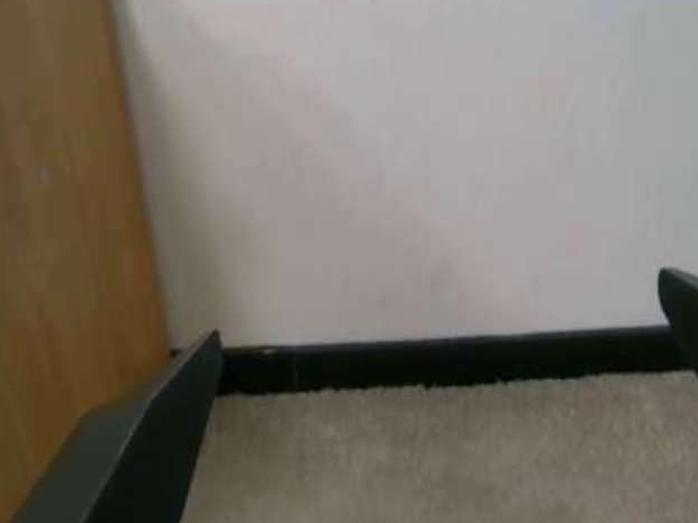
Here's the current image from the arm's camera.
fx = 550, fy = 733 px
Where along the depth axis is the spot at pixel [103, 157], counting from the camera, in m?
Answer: Around 0.561 meters
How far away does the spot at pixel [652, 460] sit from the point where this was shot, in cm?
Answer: Around 58.4 centimeters
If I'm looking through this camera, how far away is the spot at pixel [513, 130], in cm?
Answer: Around 58.6 centimeters
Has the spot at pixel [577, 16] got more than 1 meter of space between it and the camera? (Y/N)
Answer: N
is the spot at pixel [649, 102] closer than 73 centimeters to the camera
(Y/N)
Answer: Y
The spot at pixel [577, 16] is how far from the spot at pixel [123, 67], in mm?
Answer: Around 482 millimeters
